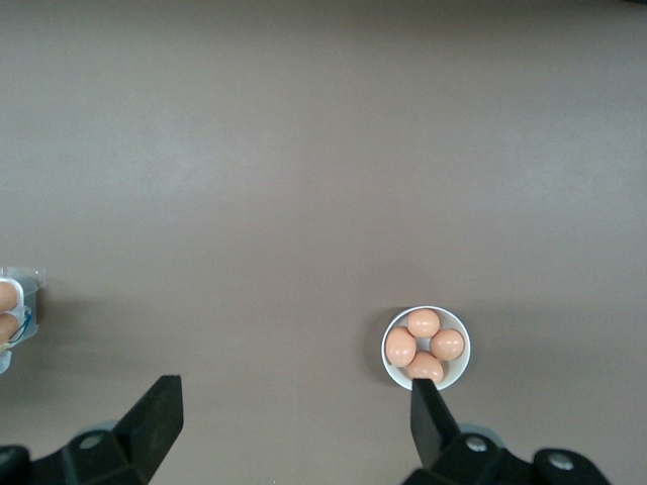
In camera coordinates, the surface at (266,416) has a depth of 583 mm.
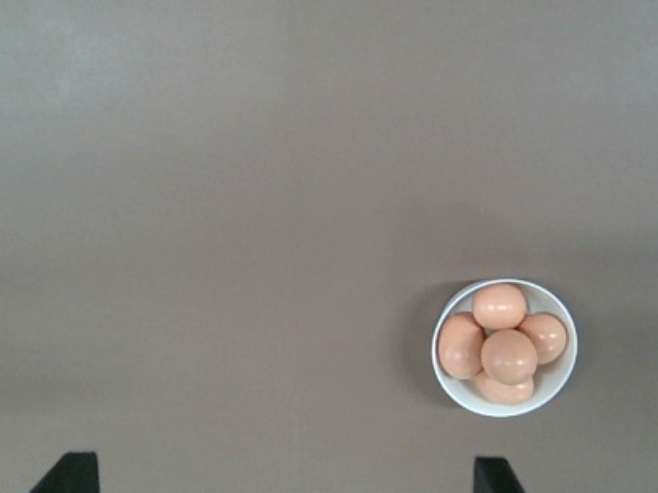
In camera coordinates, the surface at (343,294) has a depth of 563 mm.
